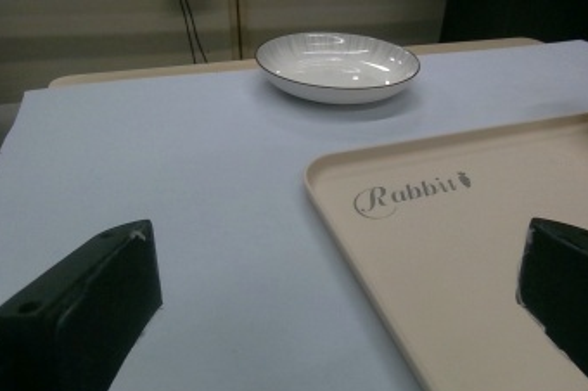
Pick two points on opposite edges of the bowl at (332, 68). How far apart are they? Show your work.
Real span ≈ 16.9 cm
Edge pixels: (262, 68), (419, 68)
Apparent span = 419 − 262 = 157 px
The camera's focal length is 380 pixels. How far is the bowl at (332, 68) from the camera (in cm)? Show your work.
Distance from the camera = focal length × real span / apparent span = 380 × 16.9 / 157 = 40.9 cm
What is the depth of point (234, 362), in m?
0.17
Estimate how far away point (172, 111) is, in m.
0.36
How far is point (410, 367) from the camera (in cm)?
17.2
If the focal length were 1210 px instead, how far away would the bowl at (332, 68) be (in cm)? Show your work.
Distance from the camera = focal length × real span / apparent span = 1210 × 16.9 / 157 = 130.2 cm
